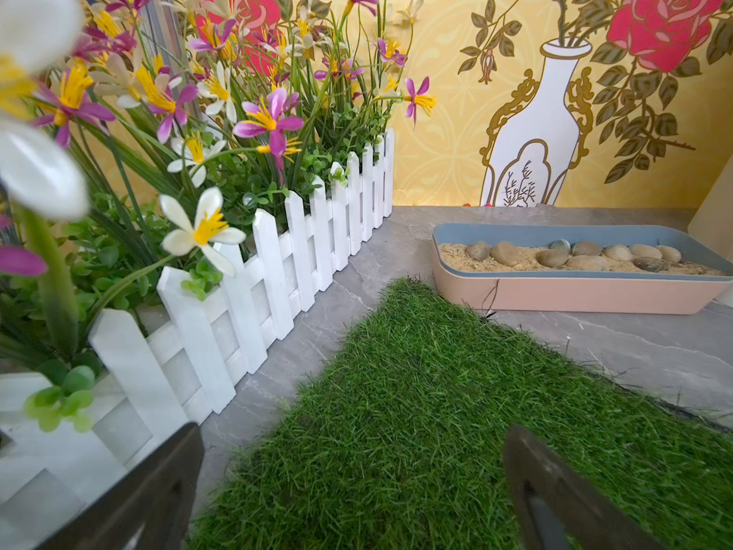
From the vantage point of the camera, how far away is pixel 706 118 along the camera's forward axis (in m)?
0.466

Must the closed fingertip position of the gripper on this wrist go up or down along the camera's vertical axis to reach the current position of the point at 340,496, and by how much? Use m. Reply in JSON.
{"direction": "down", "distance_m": 0.066}

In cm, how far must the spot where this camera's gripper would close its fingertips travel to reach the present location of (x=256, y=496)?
11.3

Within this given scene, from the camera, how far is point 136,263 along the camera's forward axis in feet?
0.544

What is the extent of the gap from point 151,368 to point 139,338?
0.067 ft

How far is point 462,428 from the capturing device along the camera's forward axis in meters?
0.205

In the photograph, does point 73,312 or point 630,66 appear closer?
point 73,312

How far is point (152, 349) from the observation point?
163 mm

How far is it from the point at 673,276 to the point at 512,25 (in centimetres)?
33.5

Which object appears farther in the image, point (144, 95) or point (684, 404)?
point (684, 404)

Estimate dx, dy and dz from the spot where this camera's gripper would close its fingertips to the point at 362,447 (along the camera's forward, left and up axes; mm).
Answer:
(98, -3, -52)

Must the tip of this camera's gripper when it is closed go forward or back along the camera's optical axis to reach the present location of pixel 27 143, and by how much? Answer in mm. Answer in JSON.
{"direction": "back", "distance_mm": 56}

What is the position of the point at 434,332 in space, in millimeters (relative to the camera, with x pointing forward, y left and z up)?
(270, -58, -46)

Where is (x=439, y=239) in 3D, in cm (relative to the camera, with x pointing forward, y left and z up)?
(34.9, -8.0, 3.8)

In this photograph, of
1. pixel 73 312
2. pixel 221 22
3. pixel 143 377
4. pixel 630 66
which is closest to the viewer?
pixel 73 312

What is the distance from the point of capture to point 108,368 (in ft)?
0.462

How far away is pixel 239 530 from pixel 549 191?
574mm

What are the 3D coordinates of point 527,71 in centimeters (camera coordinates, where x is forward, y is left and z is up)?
(43.1, -22.0, 26.3)

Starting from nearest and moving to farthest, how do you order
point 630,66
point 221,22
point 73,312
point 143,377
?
point 73,312
point 143,377
point 221,22
point 630,66

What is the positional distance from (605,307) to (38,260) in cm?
39.0

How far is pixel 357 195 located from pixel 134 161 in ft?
0.747

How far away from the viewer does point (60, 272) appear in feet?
0.328

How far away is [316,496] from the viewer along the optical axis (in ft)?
0.562

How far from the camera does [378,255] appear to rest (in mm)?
385

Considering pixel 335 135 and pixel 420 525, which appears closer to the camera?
pixel 420 525

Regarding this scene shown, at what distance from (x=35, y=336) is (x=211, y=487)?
12.1 centimetres

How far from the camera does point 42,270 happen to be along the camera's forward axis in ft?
0.249
